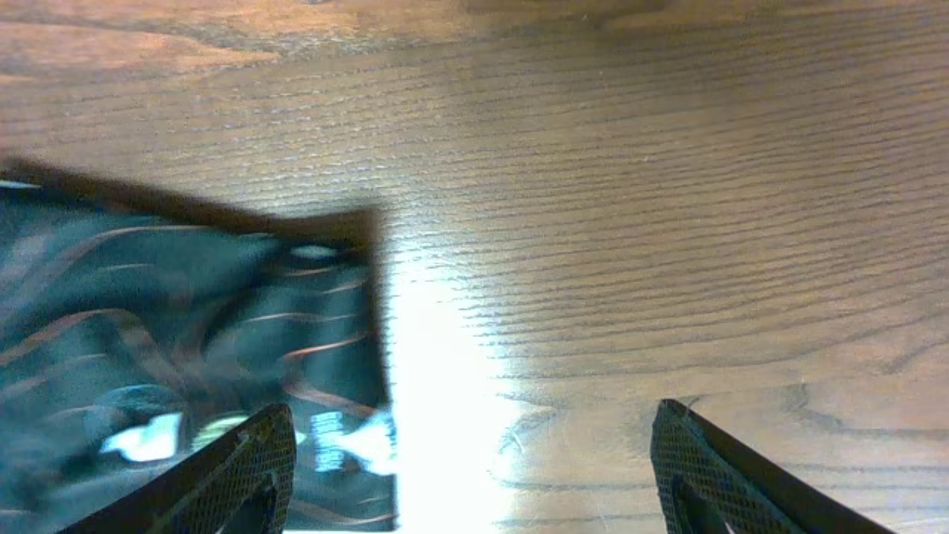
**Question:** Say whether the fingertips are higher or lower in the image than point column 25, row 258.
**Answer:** Lower.

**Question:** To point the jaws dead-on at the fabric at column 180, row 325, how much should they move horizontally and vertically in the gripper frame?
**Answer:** 134 mm to the left / 45 mm down.

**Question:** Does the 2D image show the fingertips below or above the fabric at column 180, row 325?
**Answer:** Below.

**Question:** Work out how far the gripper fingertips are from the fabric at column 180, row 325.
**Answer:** 182 mm.

